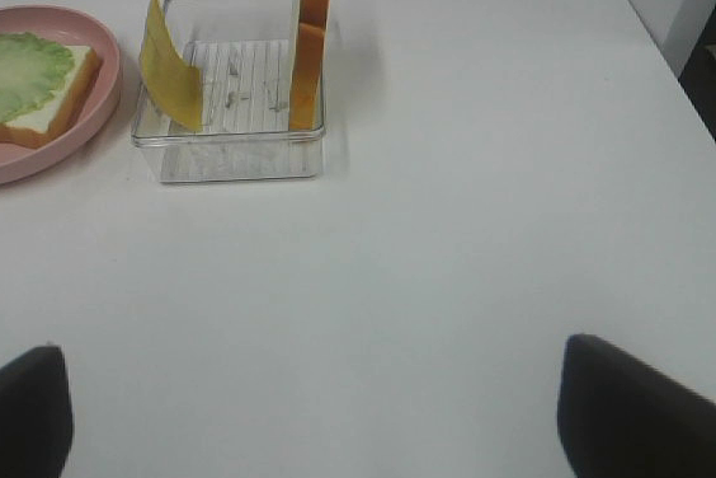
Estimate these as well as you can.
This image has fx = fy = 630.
Input: Tell me how far the end effector's fingertips are from the bread slice near (x=32, y=129). Answer in a sentence.
Output: From the end effector fingertips to the bread slice near (x=32, y=129) it is 42.3 centimetres.
